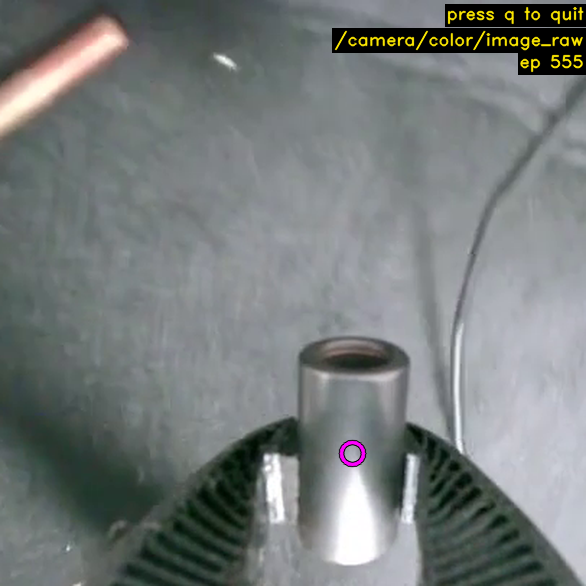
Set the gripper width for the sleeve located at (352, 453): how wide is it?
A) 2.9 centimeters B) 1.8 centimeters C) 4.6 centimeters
B
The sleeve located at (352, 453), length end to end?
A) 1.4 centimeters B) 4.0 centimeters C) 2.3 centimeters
B
